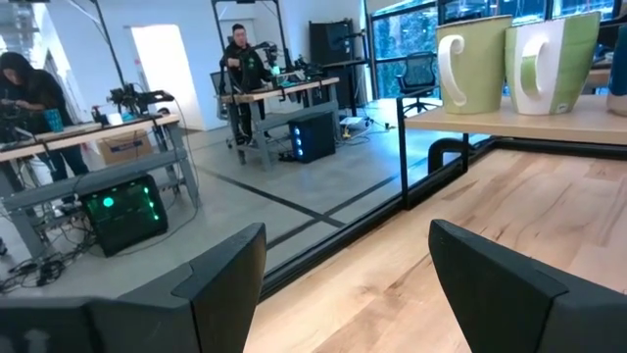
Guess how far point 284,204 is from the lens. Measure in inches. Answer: Estimated at 99.8 in.
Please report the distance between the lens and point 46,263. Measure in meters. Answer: Point 46,263 sits about 2.155 m away.
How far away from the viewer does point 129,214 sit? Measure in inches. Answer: Around 89.9 in.
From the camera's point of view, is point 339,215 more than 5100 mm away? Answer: Nope.
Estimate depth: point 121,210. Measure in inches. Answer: 88.5 in or so.
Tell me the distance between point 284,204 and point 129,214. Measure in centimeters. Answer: approx 112.8 cm
